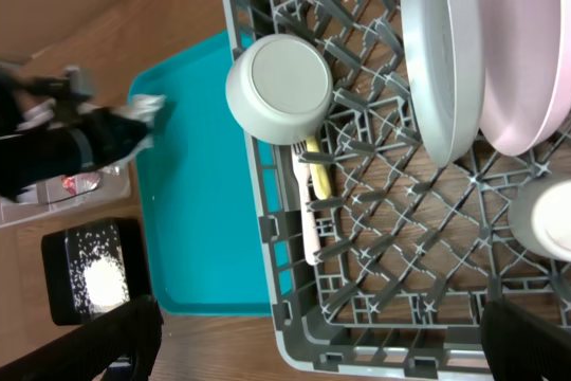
From the wrist camera view, is the small bowl near [279, 78] on the gripper's left side? Format: JSON
Answer: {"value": true}
Ignoring left-right and up-down, how far ahead of the fingers along the approach axis is the yellow utensil? Report lengths in millimeters. Format: JSON
Answer: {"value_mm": 306}
up/down in my cam frame to face the small bowl near [279, 78]
Format: JSON
Answer: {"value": "up"}
